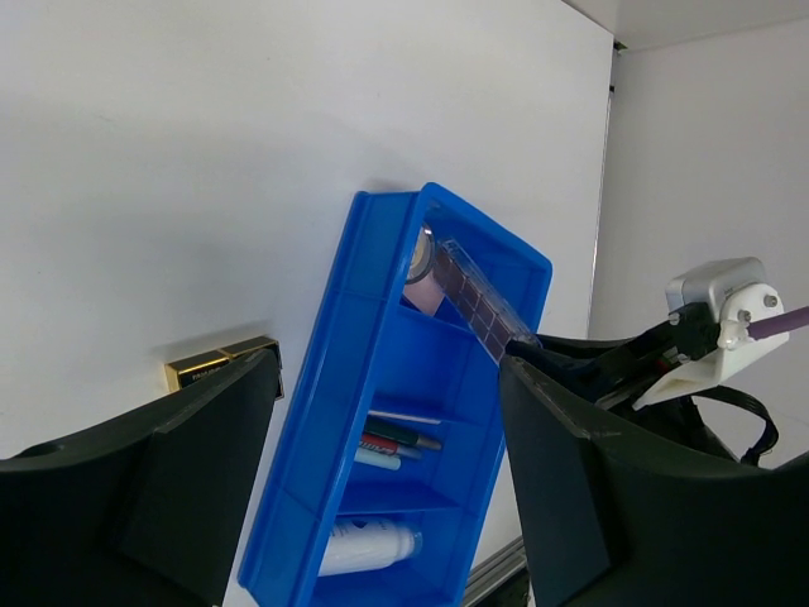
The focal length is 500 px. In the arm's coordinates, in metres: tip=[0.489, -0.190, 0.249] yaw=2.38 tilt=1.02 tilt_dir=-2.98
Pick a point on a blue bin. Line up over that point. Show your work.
Blue bin: pixel (381, 354)
Where the gripper would land: (142, 298)
Gap right in the picture ≈ 0.130 m
Gap up in the picture ≈ -0.043 m
Picture right, in the arm's axes = (cos(yaw), sin(yaw)) = (cos(2.38), sin(2.38)) = (-0.724, 0.690)
Picture up, in the arm's axes = (-sin(yaw), cos(yaw)) = (-0.690, -0.724)
Move = gap right × picture right + gap up × picture up = 0.130 × (-0.724, 0.690) + (-0.043) × (-0.690, -0.724) = (-0.064, 0.121) m
Target = tip + move = (0.489, -0.190) + (-0.064, 0.121) = (0.425, -0.069) m
Length of the move = √((-0.064)² + 0.121²) = 0.137 m
Lined up before the move (within 0.02 m)? 0.137 ≥ 0.02, so no
